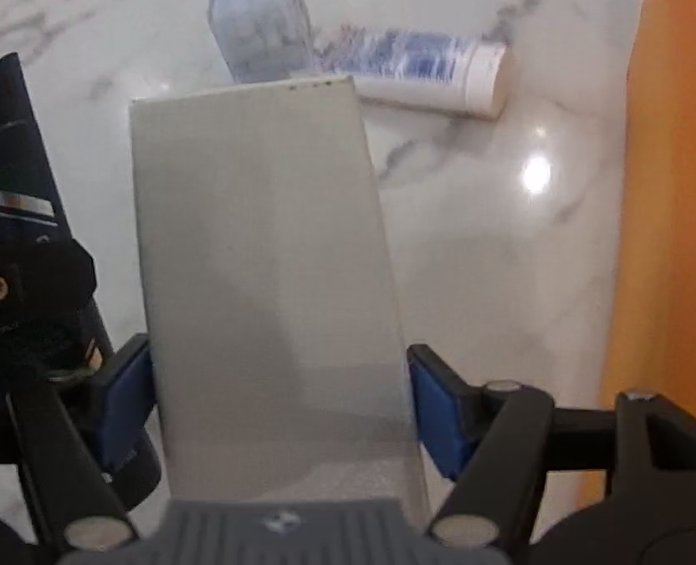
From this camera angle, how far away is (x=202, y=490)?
12.3 cm

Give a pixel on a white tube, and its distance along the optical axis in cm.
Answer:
(419,69), 29.4 cm

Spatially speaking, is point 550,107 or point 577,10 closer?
point 550,107

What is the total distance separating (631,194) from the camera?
0.252 metres

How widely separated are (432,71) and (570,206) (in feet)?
0.305

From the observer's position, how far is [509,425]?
0.287 feet

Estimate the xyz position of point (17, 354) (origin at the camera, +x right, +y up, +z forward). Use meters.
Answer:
(-0.081, -0.020, 0.140)

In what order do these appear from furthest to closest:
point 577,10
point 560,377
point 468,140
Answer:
point 577,10 > point 468,140 > point 560,377

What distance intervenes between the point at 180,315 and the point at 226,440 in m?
0.028

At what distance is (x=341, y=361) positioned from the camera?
12.8cm

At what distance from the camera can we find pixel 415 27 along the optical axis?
1.130 feet

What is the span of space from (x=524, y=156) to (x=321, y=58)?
0.404ft

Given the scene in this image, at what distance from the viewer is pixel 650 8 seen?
0.244 metres

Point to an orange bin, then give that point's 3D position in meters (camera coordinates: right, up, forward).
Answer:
[678, 178], at (0.104, 0.029, 0.175)

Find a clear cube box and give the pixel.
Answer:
(260, 27)

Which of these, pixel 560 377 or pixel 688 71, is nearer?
pixel 688 71

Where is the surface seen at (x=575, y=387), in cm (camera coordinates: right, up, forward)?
(9.1, -4.3, 23.7)

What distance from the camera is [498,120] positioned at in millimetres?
304

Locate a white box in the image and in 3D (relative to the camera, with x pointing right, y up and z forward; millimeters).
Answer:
(268, 262), at (-16, 4, 129)

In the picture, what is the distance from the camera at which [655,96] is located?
0.727 ft
